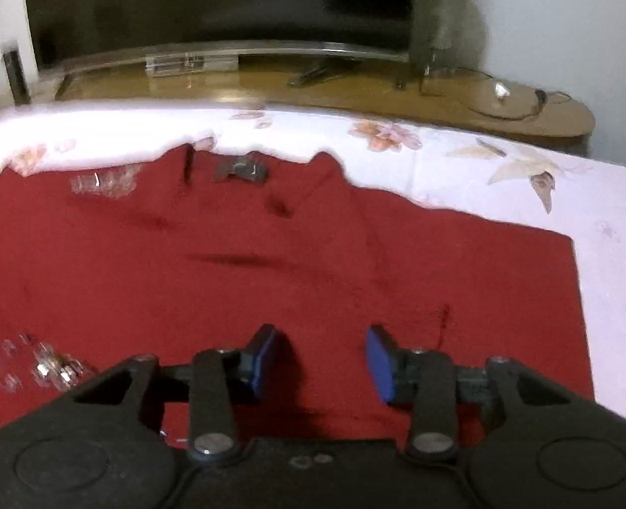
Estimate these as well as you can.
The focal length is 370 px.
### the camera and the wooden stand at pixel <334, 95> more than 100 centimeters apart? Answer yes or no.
No.

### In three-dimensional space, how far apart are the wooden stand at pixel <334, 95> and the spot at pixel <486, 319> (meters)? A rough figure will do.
0.61 meters.

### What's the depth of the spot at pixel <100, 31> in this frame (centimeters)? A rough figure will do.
77 centimeters.

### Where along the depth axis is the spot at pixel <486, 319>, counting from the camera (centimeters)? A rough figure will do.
16 centimeters.

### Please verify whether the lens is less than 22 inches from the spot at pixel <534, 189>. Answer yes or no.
Yes.

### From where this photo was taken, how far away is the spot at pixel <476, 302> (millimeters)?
172 millimeters.

